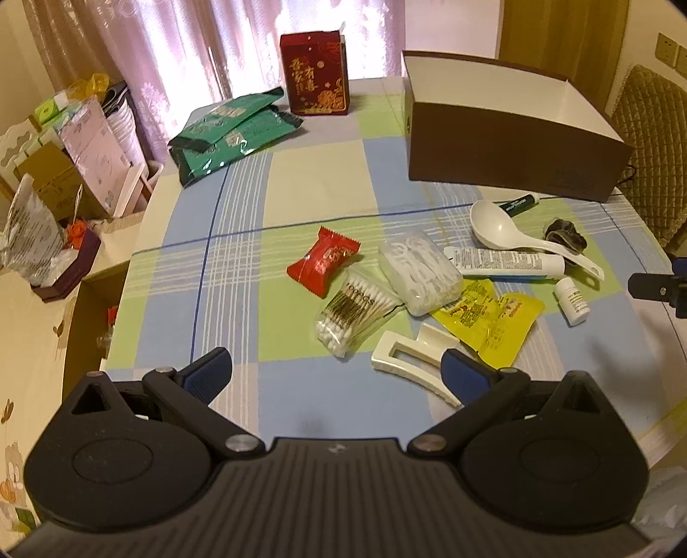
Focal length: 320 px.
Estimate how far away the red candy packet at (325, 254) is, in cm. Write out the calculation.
Physical size ≈ 6.8 cm
Endpoints: (303, 286), (340, 234)
Size in pixels = √((340 − 303)² + (286 − 234)²) = 64 px
Distance = focal length × physical size / size in pixels = 320 × 6.8 / 64 = 34.0 cm
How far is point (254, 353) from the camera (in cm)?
29.5
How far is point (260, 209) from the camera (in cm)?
41.2
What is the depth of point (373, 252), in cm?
35.7
